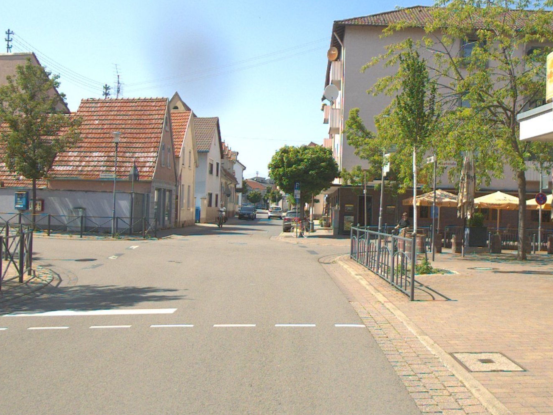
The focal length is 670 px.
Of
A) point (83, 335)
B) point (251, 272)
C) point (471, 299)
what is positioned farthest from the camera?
point (251, 272)

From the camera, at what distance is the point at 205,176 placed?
189ft

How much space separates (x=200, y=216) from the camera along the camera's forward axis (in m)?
56.8

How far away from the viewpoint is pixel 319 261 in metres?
20.5

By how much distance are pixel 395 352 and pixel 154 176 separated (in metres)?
32.1

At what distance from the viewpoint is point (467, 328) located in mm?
7909

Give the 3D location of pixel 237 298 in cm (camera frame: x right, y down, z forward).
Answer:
(-64, 142, 1102)

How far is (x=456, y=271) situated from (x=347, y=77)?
27.1 m

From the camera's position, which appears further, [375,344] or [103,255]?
[103,255]

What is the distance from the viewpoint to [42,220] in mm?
34980

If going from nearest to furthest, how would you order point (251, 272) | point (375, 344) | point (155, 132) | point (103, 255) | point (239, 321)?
point (375, 344), point (239, 321), point (251, 272), point (103, 255), point (155, 132)

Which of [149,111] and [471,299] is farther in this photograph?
[149,111]

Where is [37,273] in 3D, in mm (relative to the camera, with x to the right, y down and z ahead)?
(-5533, 1450, 15856)

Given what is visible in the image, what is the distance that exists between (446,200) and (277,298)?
23.3m

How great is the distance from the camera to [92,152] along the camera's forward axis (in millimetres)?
39928

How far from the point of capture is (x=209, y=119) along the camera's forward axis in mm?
61662

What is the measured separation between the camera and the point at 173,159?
4328cm

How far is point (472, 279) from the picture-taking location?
1330cm

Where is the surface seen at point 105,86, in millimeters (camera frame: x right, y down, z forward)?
(-15819, -10647, 62807)

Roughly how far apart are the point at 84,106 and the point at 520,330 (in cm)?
3848

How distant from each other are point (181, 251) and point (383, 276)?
33.2 ft

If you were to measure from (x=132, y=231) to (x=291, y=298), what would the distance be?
24.0 m

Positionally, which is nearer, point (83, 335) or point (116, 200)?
point (83, 335)
